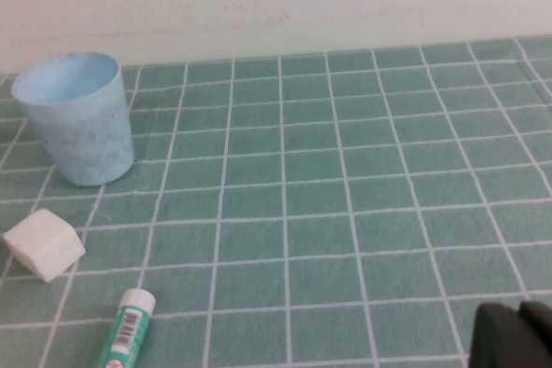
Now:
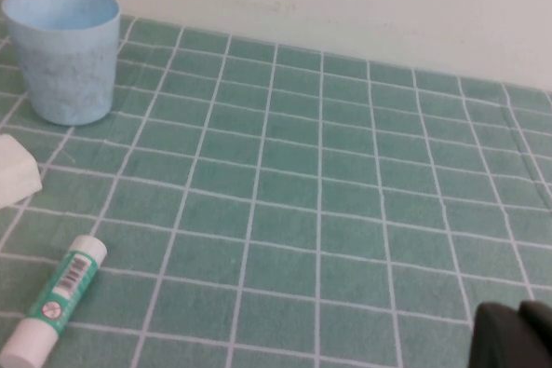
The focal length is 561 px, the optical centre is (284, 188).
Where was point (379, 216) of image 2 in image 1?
[412, 204]
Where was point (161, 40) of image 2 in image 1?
[169, 81]
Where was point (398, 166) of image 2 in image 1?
[422, 148]
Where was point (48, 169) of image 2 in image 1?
[88, 231]
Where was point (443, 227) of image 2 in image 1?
[480, 201]
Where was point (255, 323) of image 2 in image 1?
[309, 339]
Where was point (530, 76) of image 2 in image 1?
[541, 23]
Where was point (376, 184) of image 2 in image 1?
[403, 172]
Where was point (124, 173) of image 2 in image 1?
[158, 219]
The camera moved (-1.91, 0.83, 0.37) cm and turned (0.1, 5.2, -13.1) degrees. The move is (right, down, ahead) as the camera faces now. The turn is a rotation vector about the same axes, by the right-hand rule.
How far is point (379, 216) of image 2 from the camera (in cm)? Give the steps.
In image 1: (412, 204)
Lens distortion: small
With the camera's turn undone = (412, 204) rotated by (-0.1, -5.2, 13.1) degrees = (353, 227)
Shift in x = 353 - 379 = -26 px
Pixels from centre = 353 - 284 = 69 px
Depth = (focal length × move right - pixels from centre × move ahead) / shift = (561 × (-1.91) - 69 × 0.37) / (-26) = (-1071.51 - 25.53) / (-26) = -1097.04 / (-26) = 42.2 cm
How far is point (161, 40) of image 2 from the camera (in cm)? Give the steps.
In image 1: (169, 81)
Lens distortion: small
With the camera's turn undone = (169, 81) rotated by (-0.1, -5.2, 13.1) degrees = (143, 50)
Shift in x = 143 - 161 = -18 px
Pixels from centre = 143 - 284 = -141 px
Depth = (focal length × move right - pixels from centre × move ahead) / shift = (561 × (-1.91) - (-141) × 0.37) / (-18) = (-1071.51 - (-52.17)) / (-18) = -1019.34 / (-18) = 56.6 cm
